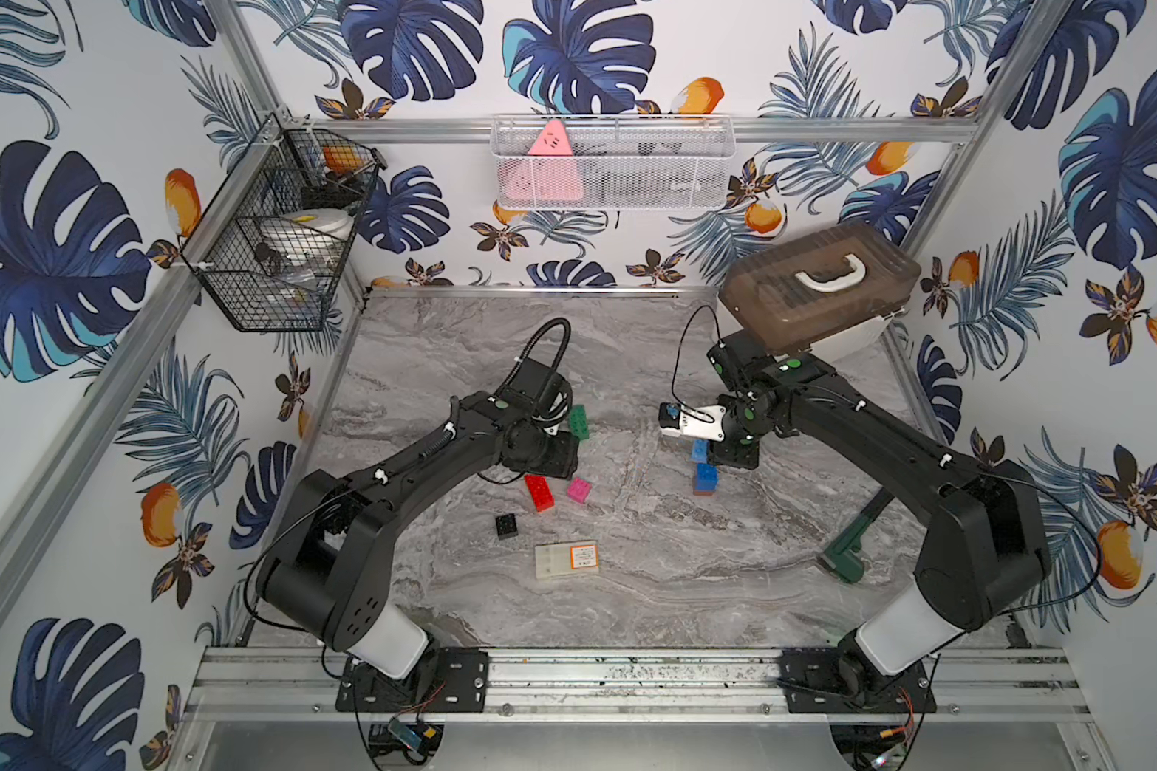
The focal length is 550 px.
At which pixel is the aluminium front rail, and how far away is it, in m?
(688, 687), 0.767 m
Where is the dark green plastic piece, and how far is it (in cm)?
(842, 555), 85.7 cm
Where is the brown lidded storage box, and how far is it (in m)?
(790, 294), 0.944 m
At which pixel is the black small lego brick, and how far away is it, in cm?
(507, 525), 88.5 cm
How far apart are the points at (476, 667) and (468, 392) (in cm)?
48.0
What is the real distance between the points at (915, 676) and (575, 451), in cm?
56.2
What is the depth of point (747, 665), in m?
0.780
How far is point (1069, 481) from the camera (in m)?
0.774
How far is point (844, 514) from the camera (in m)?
0.919
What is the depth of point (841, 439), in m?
0.560
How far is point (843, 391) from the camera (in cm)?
58.8
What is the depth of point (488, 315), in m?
1.204
